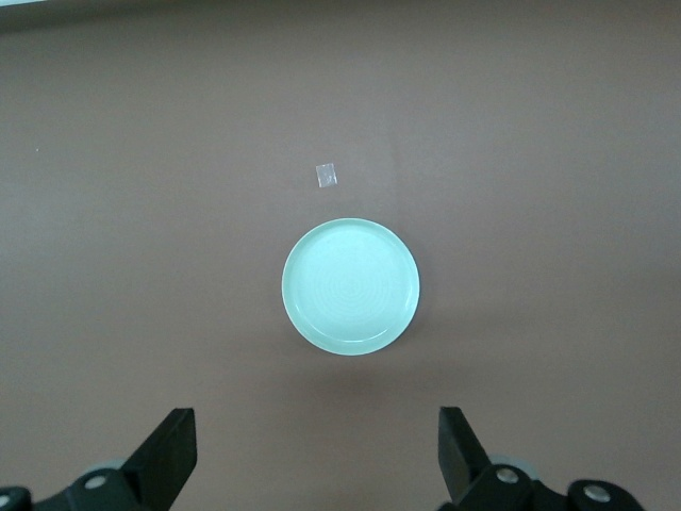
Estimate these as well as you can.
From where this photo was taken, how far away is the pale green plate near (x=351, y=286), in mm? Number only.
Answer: 562
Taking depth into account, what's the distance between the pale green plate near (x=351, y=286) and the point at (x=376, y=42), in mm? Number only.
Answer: 324
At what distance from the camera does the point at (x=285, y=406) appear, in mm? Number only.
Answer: 586
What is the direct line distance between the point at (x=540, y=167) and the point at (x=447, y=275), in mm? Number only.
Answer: 183
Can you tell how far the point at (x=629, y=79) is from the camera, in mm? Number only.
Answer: 516
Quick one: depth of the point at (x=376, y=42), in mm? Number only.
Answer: 535
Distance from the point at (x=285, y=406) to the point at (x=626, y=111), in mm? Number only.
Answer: 598
